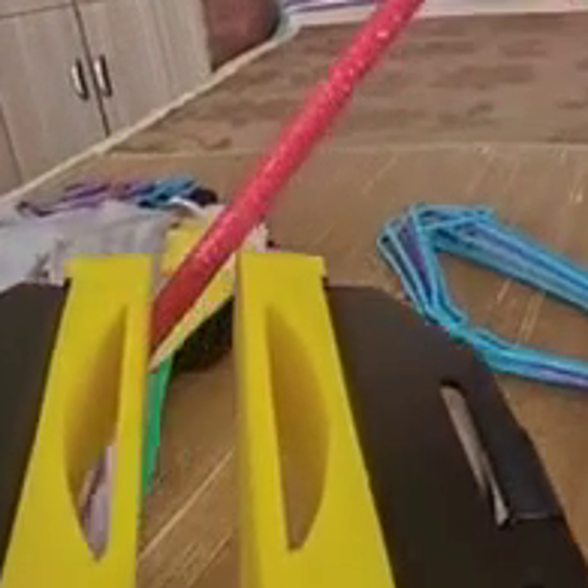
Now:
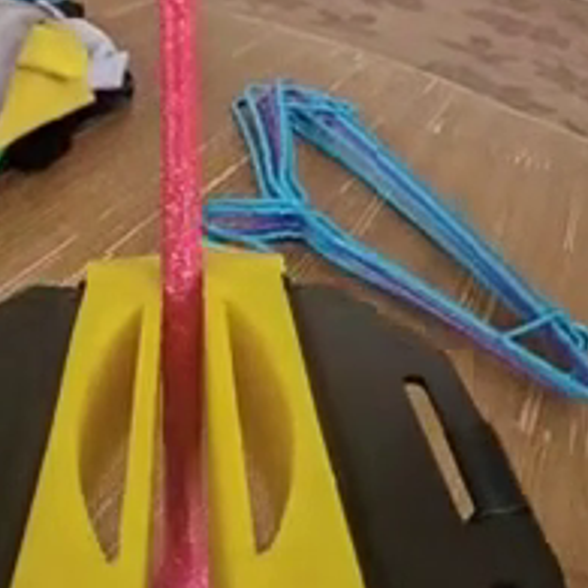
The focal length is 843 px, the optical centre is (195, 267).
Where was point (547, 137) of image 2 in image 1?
out of view
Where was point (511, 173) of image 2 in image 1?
out of view
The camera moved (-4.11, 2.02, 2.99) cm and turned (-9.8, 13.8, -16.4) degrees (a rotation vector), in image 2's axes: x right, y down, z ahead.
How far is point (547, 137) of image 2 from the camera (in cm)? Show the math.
Same point in image 1: out of view, so can't triangulate
Estimated depth ≈ 111.9 cm
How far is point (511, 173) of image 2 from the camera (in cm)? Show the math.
Same point in image 1: out of view, so can't triangulate
Estimated depth ≈ 99.0 cm
